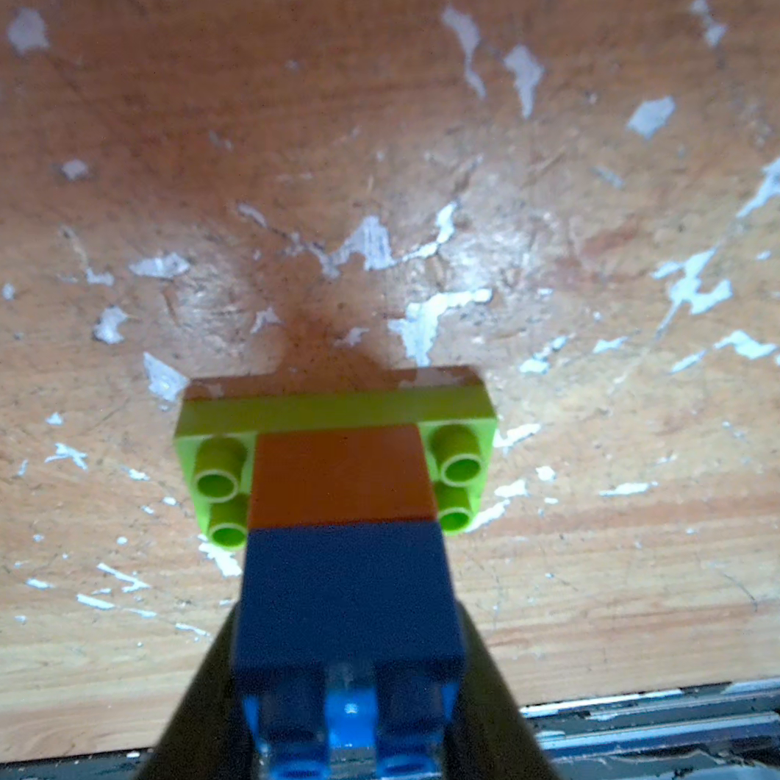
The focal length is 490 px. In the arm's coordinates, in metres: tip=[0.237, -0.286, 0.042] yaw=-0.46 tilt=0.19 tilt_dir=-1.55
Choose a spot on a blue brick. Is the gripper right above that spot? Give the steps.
Blue brick: pixel (344, 597)
Spot straight below the gripper: (331, 488)
Offset right in the image ≈ -0.001 m
Offset up in the image ≈ 0.026 m (as if seen from straight overhead; perspective puts the point's pixel below the landing spot)
Image right, in the arm's axes = (cos(yaw), sin(yaw)) = (cos(-0.46), sin(-0.46)) = (0.896, -0.444)
Image up, in the arm's axes = (-sin(yaw), cos(yaw)) = (0.444, 0.896)
Move = offset right × image right + offset up × image up = -0.001 × (0.896, -0.444) + 0.026 × (0.444, 0.896) = (0.011, 0.024) m
Goal = tip + move = (0.237, -0.286) + (0.011, 0.024) = (0.248, -0.262) m
Length of the move = √(0.011² + 0.024²) = 0.026 m
Lined up (within 0.02 m)? 0.026 ≥ 0.02, so no
